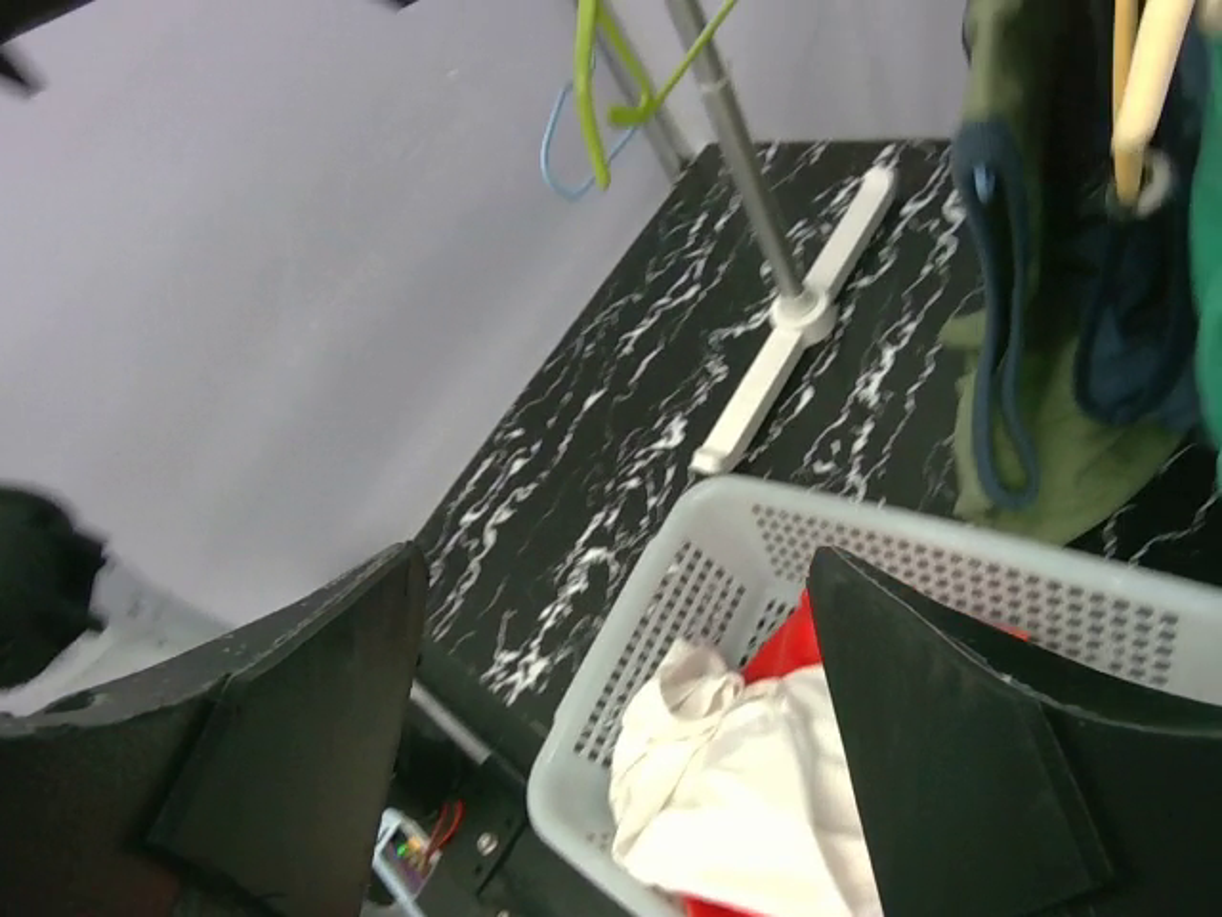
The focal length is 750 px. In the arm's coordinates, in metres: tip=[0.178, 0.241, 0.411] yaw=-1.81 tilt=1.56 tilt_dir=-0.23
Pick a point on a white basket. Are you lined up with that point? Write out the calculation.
White basket: at (718, 577)
Going straight down, the gripper lands at: (970, 889)
Gap right in the image: about -0.110 m
Gap up in the image: about 0.207 m
Image right, in the arm's axes = (cos(yaw), sin(yaw)) = (cos(-1.81), sin(-1.81)) = (-0.237, -0.972)
Image up, in the arm's axes = (-sin(yaw), cos(yaw)) = (0.972, -0.237)
Move = gap right * image right + gap up * image up = -0.110 * (-0.237, -0.972) + 0.207 * (0.972, -0.237) = (0.227, 0.058) m
Target = tip + move = (0.178, 0.241) + (0.227, 0.058) = (0.405, 0.299) m
Length of the move = sqrt(0.227^2 + 0.058^2) = 0.234 m
Lined up (within 0.02 m)? 0.234 >= 0.02, so no
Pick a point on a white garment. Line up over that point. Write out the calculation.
White garment: at (732, 788)
Going straight down, the gripper lands at: (970, 889)
Gap right in the image: about -0.089 m
Gap up in the image: about 0.038 m
Image right, in the arm's axes = (cos(yaw), sin(yaw)) = (cos(-1.81), sin(-1.81)) = (-0.237, -0.972)
Image up, in the arm's axes = (-sin(yaw), cos(yaw)) = (0.972, -0.237)
Move = gap right * image right + gap up * image up = -0.089 * (-0.237, -0.972) + 0.038 * (0.972, -0.237) = (0.058, 0.078) m
Target = tip + move = (0.178, 0.241) + (0.058, 0.078) = (0.236, 0.319) m
Length of the move = sqrt(0.058^2 + 0.078^2) = 0.097 m
Lined up already (within 0.02 m)? 0.097 >= 0.02, so no
